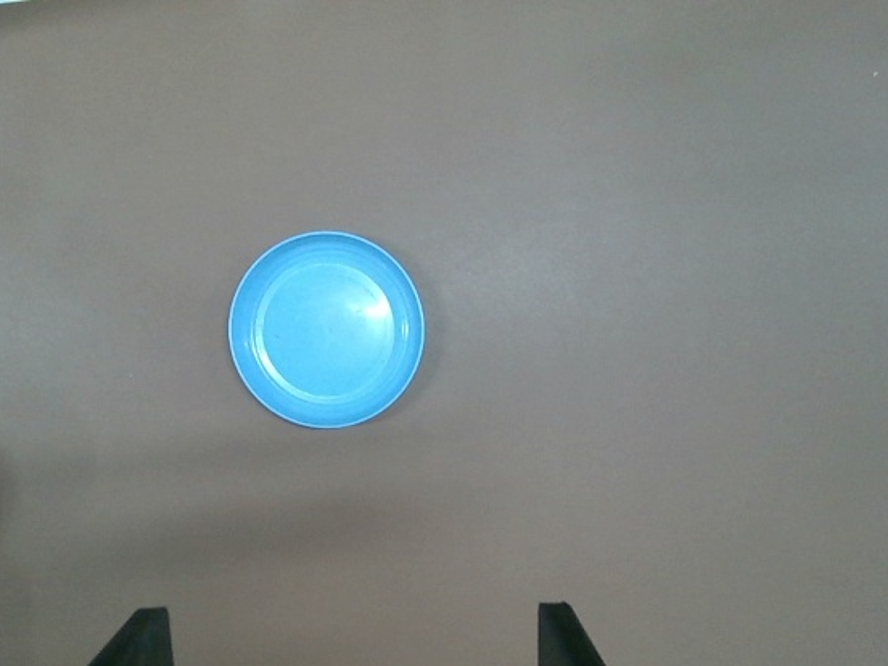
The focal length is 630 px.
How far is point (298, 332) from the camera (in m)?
0.641
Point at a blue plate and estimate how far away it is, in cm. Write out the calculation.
Pixel: (325, 322)
Opposite edges: (326, 232), (326, 427)
Size in the image = 427 - 232 = 195 px
True size ≈ 19.6 cm
Depth = focal length · true size / size in the image = 630 · 19.6 / 195 = 63.3 cm
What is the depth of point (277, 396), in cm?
64.1
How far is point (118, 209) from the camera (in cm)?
64.3
